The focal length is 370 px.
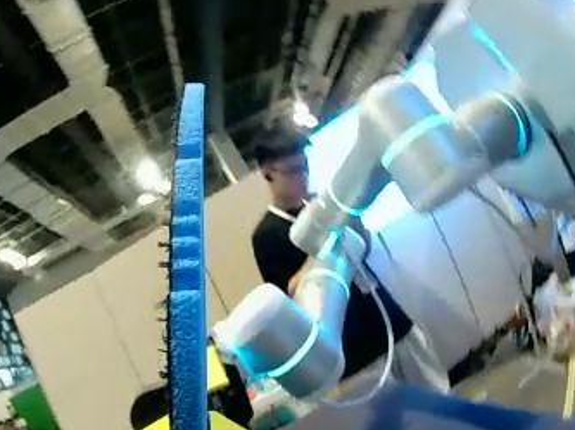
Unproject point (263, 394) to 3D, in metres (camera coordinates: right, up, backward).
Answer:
(-0.091, -0.884, -1.659)

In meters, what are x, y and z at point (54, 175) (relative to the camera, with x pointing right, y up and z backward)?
(-4.166, 0.877, -5.678)

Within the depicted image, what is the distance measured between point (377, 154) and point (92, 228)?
7333mm

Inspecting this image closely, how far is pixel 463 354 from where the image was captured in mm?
2314

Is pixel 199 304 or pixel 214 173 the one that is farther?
pixel 214 173

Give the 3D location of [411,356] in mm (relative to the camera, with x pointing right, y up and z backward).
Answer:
(528, -536, -1341)

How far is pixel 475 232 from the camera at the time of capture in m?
2.50

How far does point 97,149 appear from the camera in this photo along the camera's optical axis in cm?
584.1

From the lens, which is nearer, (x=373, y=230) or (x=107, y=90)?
(x=373, y=230)

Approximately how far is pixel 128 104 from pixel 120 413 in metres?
5.13

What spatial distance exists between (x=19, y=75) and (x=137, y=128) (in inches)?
91.95

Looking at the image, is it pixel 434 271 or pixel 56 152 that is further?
pixel 56 152

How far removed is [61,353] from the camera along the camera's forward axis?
84.85 inches

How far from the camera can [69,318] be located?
2231 millimetres

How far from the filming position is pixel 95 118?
5.13 metres

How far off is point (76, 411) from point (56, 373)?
334mm

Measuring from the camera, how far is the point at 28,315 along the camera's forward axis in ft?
7.24

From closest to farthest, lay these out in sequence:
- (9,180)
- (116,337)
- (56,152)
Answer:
(116,337) → (9,180) → (56,152)

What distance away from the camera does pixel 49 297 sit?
2.26m

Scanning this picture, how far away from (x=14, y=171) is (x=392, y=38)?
7047mm

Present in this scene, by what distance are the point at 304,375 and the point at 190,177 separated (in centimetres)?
43.4

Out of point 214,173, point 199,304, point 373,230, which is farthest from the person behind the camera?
point 214,173

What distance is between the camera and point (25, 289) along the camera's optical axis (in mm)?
6207
